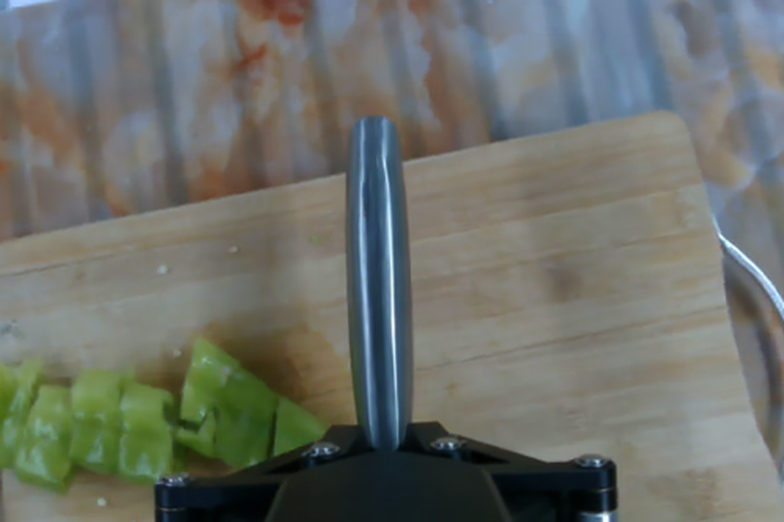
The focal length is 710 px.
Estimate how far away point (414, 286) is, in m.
0.324
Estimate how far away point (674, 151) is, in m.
0.327
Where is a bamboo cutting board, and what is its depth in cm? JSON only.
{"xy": [576, 357], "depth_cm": 31.5}
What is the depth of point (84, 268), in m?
0.336
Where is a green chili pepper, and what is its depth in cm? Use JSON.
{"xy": [44, 469], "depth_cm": 30.5}
